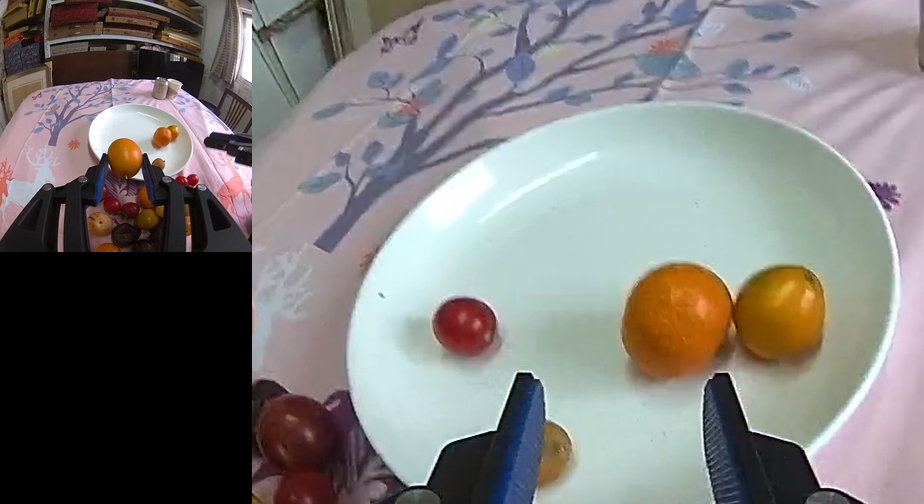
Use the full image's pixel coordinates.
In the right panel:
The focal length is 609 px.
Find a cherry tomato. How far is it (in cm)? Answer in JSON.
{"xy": [466, 324], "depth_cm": 26.9}
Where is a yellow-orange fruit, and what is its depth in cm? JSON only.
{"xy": [781, 312], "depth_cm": 22.8}
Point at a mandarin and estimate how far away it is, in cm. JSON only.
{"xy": [679, 319], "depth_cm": 22.6}
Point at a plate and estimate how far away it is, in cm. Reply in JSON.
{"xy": [583, 199], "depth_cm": 34.9}
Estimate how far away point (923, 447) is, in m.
0.205
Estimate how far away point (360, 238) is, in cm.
38.9
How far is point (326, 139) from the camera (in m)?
0.511
